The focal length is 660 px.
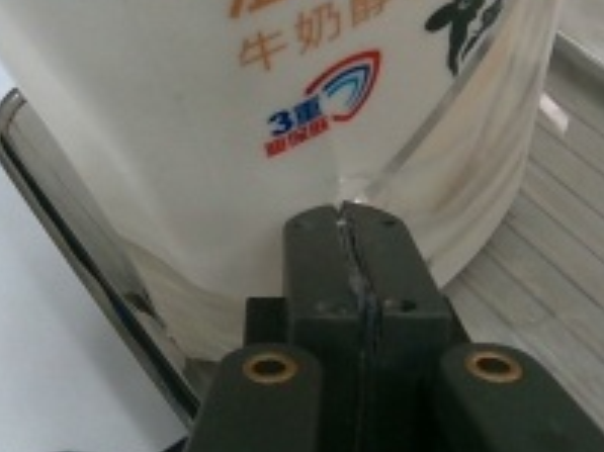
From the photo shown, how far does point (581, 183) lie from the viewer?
0.18m

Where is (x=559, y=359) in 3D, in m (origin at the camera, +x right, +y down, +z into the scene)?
(0.062, 0.032, 0.161)

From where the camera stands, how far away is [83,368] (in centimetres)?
17.4

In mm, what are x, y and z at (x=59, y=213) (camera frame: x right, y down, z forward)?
(-39, -2, 105)

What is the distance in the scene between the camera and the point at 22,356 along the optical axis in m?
0.18

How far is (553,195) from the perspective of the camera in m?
0.18

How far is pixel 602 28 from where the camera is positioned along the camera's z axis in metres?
0.19

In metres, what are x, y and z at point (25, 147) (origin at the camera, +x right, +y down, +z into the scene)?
(-0.049, -0.014, 0.115)

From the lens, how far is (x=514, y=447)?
60 millimetres

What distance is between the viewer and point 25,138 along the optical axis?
116mm

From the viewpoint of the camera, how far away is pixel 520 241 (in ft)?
0.58

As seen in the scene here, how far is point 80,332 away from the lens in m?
0.18
